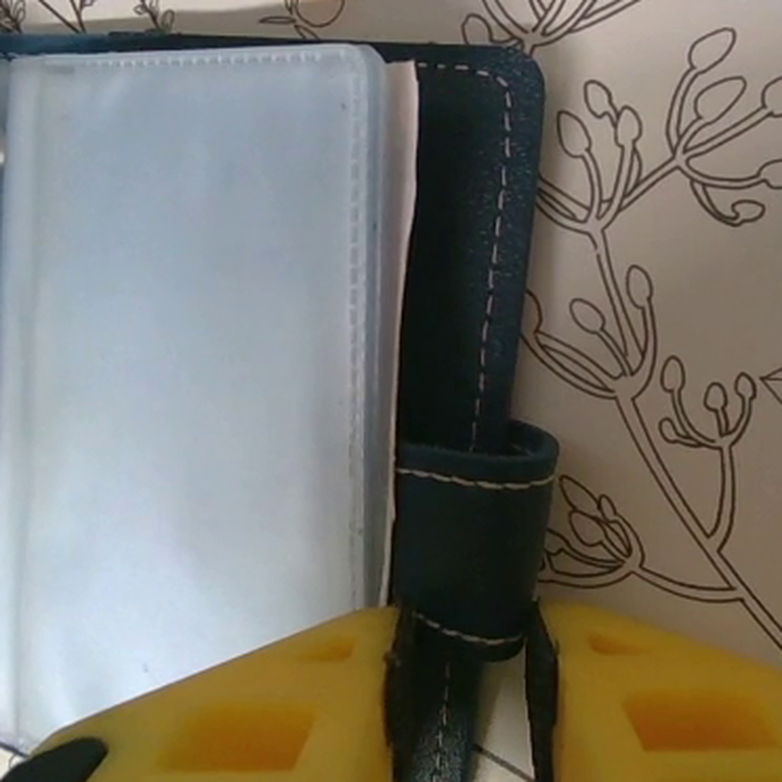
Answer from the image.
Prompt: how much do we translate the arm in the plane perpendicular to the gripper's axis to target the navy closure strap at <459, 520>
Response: I'd say 0.1 centimetres to the left and 1.7 centimetres up.

